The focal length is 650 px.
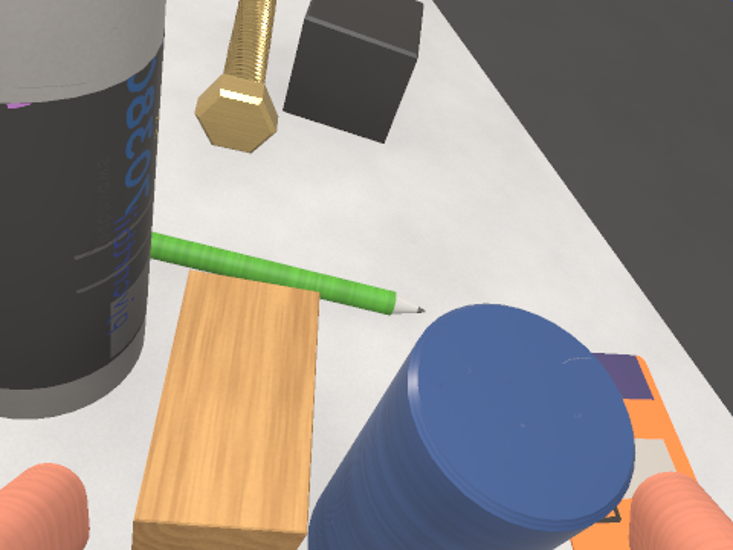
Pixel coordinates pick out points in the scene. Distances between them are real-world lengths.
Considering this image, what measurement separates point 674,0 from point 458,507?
0.518 meters

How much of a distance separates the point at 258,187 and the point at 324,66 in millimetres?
54

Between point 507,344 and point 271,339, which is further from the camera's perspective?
point 271,339

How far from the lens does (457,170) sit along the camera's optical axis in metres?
0.273

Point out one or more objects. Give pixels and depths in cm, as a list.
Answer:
- bolt (240, 100): 22.2 cm
- cylinder (483, 443): 10.1 cm
- bottle (32, 196): 10.7 cm
- block (232, 420): 13.1 cm
- pen (277, 274): 20.1 cm

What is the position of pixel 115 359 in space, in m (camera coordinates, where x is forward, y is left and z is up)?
(0.161, 0.061, -0.021)

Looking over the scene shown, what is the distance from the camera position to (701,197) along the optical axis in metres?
0.319

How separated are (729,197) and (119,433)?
30.9cm

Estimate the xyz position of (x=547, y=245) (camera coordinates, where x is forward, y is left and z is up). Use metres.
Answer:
(0.259, -0.074, 0.012)

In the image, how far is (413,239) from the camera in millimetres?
239

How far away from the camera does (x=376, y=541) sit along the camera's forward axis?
12.2cm

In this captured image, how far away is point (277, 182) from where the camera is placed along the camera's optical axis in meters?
0.237

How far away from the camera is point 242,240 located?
0.215 metres

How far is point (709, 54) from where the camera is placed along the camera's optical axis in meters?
0.445

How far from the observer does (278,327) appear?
14.8 centimetres

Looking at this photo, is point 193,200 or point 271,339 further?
point 193,200
